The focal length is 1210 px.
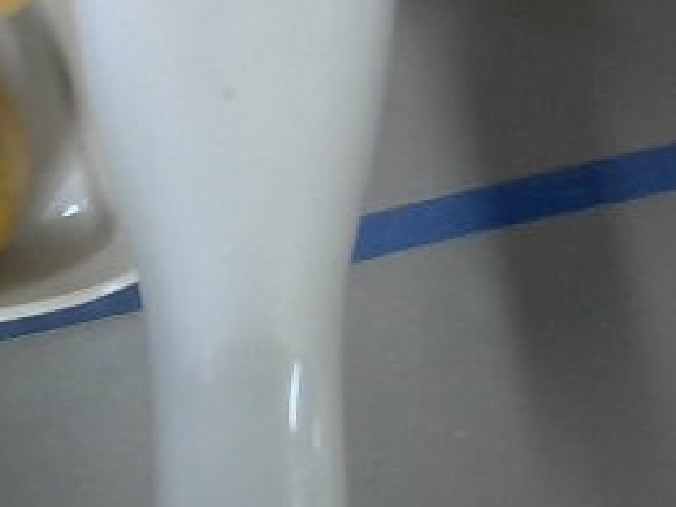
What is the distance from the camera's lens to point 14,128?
255 mm

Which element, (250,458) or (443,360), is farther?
(443,360)

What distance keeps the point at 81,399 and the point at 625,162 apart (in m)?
0.138

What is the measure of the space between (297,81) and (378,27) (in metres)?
0.014

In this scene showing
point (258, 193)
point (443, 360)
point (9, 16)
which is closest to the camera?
point (258, 193)

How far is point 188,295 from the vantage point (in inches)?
5.79

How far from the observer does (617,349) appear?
282 millimetres

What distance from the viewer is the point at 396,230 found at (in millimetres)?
278

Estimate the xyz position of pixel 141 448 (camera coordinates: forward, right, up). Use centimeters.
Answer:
(29.7, -4.9, -4.9)

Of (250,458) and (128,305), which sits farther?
(128,305)

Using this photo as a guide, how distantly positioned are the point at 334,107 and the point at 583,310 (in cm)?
14.6

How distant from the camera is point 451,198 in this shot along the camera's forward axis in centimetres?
27.5

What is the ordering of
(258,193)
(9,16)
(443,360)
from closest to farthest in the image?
(258,193) → (9,16) → (443,360)

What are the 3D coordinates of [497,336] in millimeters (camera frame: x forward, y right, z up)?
(283, 36, -19)

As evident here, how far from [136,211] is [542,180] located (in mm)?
142

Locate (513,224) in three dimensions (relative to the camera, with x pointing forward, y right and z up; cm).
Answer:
(27.6, 3.8, 0.6)

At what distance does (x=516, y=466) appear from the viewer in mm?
292

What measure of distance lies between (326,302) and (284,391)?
12mm

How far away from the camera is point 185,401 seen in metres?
0.148

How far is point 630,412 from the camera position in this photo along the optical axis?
286 mm

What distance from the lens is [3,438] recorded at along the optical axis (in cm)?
29.9

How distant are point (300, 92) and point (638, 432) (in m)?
0.171
